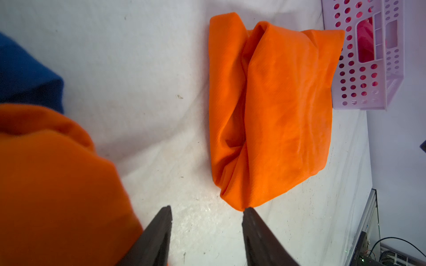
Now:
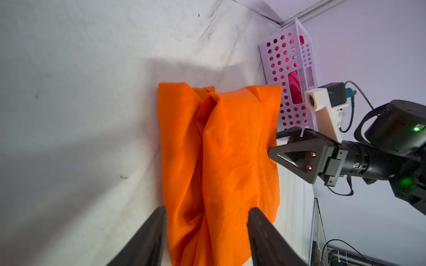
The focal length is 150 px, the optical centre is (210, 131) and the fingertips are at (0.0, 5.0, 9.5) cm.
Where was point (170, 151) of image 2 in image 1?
[217, 77]
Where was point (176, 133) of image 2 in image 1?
[223, 62]
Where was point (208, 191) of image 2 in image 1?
[248, 119]
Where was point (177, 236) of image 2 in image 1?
[219, 154]
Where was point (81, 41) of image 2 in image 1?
out of view
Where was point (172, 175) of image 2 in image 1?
[218, 100]
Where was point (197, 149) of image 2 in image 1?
[242, 85]
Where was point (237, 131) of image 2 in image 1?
[284, 65]
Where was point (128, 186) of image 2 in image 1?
[183, 105]
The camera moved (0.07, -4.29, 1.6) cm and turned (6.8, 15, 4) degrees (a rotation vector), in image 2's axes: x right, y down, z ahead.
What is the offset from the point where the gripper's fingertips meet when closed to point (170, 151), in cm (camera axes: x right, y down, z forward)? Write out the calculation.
Match in image 1: (217, 77)
Lens distortion: small, but non-square pixels can throw off triangulation
Depth by eye ≈ 12.5 cm
Right of the camera = (x - centre x) · depth / focal length = (170 - 210) · 12.5 / 150 = -3.3 cm
Down from the camera = (y - centre y) · depth / focal length = (151 - 131) · 12.5 / 150 = 1.7 cm
Offset = (right, down, depth) - fingertips = (-3.3, 1.7, 12.5) - (0.0, 5.0, 9.5) = (-3.3, -3.3, 3.0) cm
Is that point where the fingertips would close? no
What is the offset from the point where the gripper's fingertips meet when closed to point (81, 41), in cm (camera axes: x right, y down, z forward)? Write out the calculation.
Match in image 1: out of view, so can't triangulate
Depth by eye ≈ 10.0 cm
Right of the camera ≈ -8.6 cm
Down from the camera ≈ -5.6 cm
Offset = (right, down, depth) - fingertips = (-8.6, -5.6, 10.0) - (0.0, 5.0, 9.5) = (-8.6, -10.6, 0.5) cm
Is that point where the fingertips would close? no
